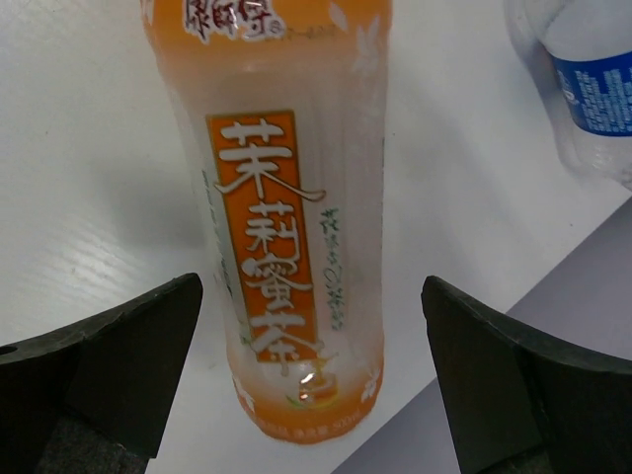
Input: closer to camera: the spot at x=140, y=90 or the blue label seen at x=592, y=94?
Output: The spot at x=140, y=90
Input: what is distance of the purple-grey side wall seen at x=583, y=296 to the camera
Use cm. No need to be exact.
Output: 28 cm
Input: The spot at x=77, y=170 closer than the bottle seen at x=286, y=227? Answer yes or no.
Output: No
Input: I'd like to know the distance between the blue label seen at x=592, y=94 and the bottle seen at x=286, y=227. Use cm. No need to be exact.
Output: 14 cm
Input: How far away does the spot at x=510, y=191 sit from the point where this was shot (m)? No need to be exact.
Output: 0.21 m
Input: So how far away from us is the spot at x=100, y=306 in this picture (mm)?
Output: 160 mm
